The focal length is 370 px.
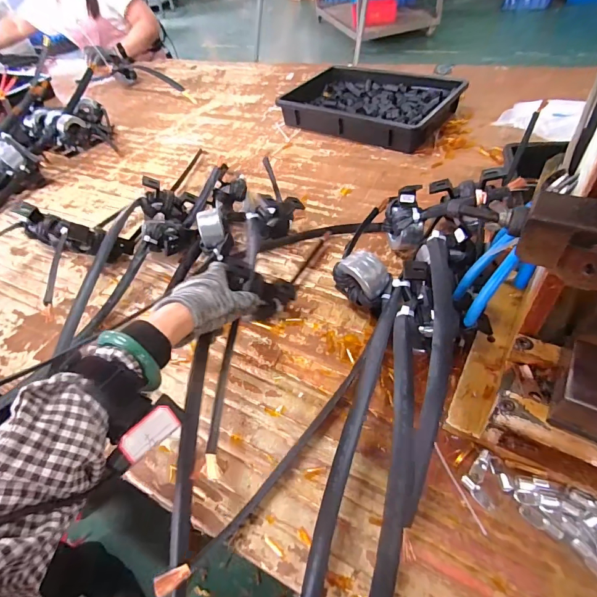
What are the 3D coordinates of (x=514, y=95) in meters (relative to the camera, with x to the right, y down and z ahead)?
(0.499, -0.471, 0.863)

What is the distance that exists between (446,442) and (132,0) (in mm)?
2025

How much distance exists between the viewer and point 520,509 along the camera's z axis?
0.334 meters

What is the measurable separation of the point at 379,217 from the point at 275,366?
11.38 inches

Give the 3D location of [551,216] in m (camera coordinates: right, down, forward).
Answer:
(0.151, -0.049, 0.224)

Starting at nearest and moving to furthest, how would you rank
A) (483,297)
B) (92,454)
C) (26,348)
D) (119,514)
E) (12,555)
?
(12,555)
(92,454)
(483,297)
(26,348)
(119,514)

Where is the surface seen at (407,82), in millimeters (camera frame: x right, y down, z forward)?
(267, -530, 912)

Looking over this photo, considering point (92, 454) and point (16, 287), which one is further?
point (16, 287)

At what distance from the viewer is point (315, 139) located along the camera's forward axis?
2.784 ft

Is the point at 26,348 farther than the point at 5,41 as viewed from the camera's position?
No

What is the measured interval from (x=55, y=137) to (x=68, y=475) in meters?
0.959

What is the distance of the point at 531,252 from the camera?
0.240 metres

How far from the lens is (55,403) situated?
0.870 ft

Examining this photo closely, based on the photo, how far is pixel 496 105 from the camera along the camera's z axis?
33.40 inches

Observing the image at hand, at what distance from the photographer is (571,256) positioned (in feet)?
0.799

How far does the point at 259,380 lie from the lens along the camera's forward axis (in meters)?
0.455

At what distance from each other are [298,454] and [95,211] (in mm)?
655

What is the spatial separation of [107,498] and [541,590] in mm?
1123

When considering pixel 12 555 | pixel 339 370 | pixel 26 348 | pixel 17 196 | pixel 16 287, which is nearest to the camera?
pixel 12 555

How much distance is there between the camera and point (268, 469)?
385mm

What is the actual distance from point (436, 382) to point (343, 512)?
15.1 cm

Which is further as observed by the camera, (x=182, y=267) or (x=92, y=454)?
(x=182, y=267)

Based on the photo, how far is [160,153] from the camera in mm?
895
